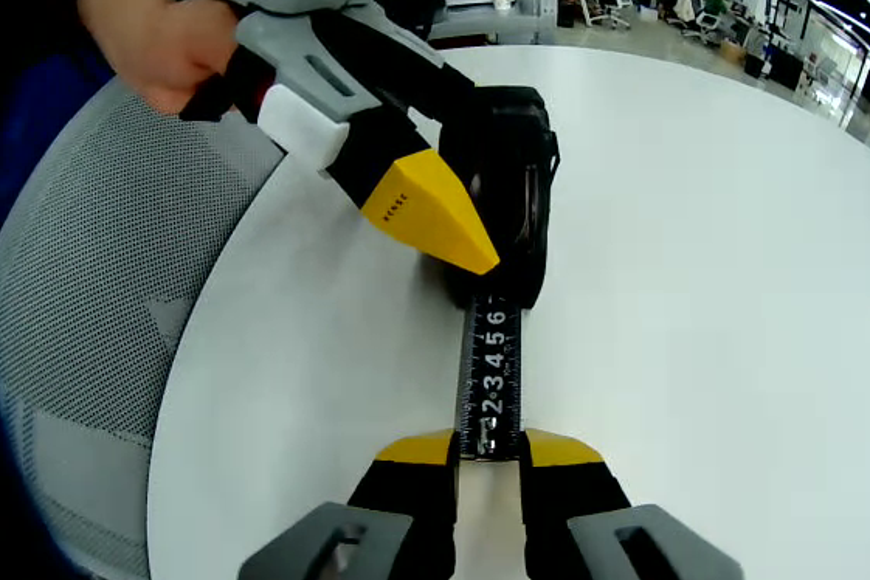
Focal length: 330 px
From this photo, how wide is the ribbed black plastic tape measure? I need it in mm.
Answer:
23 millimetres wide.
